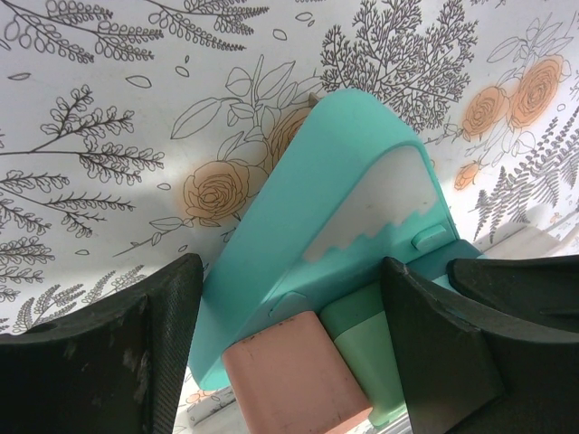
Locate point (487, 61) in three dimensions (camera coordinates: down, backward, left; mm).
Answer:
(-75, -169, -97)

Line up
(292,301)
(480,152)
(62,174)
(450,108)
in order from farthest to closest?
1. (480,152)
2. (450,108)
3. (292,301)
4. (62,174)

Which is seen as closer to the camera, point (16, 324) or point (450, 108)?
point (16, 324)

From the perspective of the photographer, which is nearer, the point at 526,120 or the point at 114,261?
the point at 114,261

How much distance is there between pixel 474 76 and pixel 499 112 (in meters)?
0.038

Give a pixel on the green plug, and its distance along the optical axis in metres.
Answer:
(366, 344), 0.133 metres

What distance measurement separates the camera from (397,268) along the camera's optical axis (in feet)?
0.408

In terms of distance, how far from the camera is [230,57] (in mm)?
114

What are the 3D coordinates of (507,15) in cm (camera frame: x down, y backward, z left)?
(-9.1, -15.8, -10.0)

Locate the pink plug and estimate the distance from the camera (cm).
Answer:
(294,375), 12.7 cm

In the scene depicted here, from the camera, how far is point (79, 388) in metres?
0.064

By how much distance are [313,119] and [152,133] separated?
53 mm

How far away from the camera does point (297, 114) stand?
0.137 meters

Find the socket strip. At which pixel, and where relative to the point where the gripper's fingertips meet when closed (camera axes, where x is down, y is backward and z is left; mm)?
(344,181), offset (-29, 46, -16)

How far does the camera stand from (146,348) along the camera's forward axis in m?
0.092

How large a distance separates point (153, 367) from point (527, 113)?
0.767 ft

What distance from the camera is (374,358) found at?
13.1 cm

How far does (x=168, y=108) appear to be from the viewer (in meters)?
0.114

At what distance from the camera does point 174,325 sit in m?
0.113
